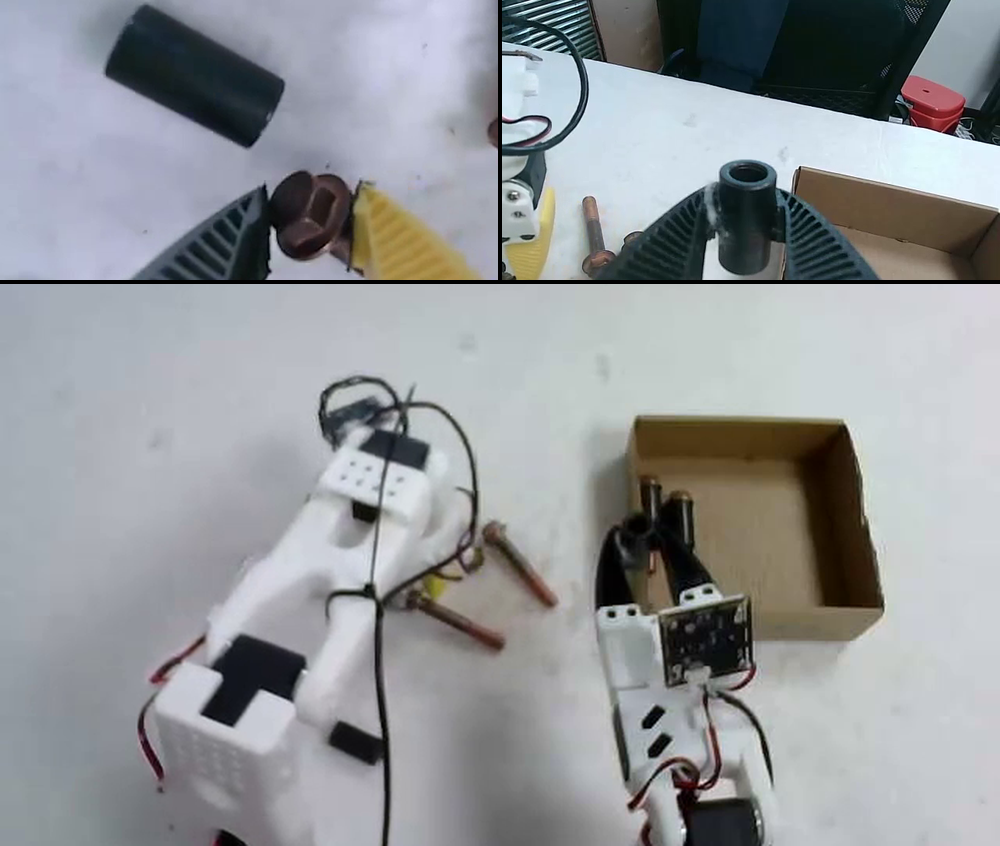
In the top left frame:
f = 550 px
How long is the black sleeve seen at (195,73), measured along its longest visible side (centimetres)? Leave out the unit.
3.5
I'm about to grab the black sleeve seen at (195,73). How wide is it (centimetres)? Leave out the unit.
1.8
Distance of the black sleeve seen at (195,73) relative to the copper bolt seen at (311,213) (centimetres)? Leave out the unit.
3.9
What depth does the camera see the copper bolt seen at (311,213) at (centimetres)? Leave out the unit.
11.8
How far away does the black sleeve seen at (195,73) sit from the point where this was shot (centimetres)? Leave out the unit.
11.6
